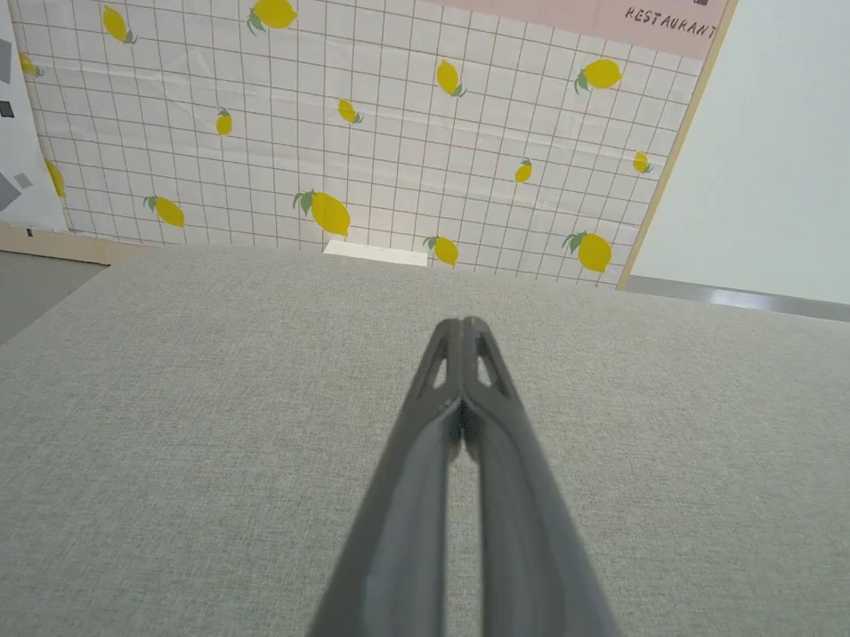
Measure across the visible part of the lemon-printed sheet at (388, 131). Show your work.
Real span ~ 125.3 cm
Edge pixels: (32, 98), (666, 157)
Span in the image = sqrt((666 - 32)**2 + (157 - 98)**2) = 637 px
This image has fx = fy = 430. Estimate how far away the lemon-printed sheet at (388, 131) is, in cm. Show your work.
Depth = focal length * real span / span in the image = 430 * 125.3 / 637 = 84.6 cm
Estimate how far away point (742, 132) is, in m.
1.008
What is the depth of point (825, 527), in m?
0.238
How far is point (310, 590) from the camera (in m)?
0.182
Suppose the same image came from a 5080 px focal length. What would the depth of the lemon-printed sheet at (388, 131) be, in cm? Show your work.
Depth = focal length * real span / span in the image = 5080 * 125.3 / 637 = 999.3 cm
